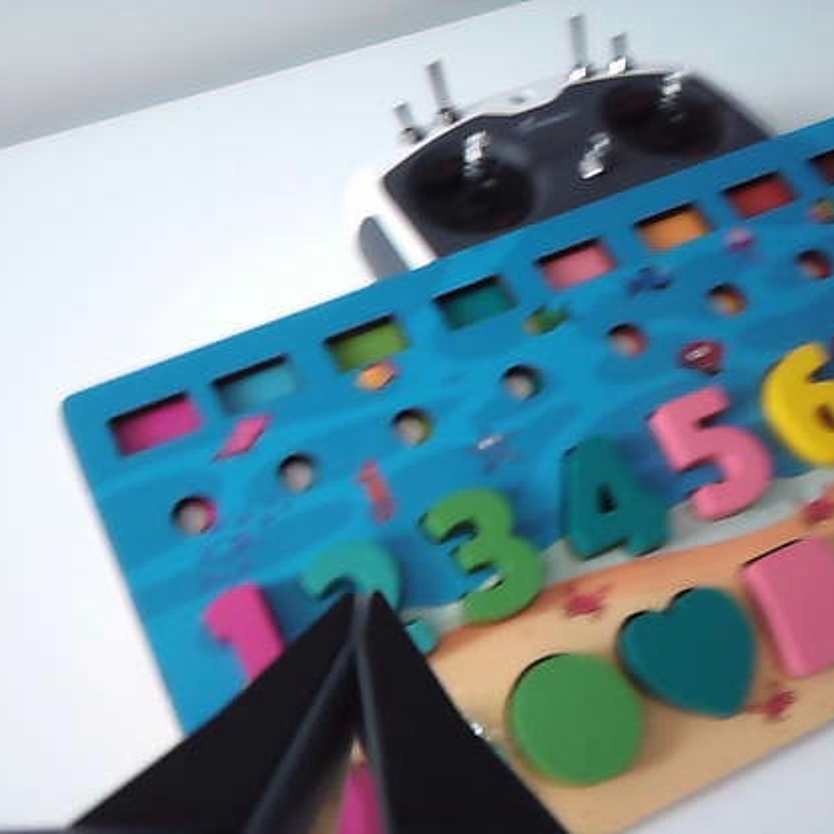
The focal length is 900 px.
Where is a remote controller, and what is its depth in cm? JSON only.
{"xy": [506, 161], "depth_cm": 35.0}
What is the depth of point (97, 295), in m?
0.408
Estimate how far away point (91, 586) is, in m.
0.309
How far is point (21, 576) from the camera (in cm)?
31.3
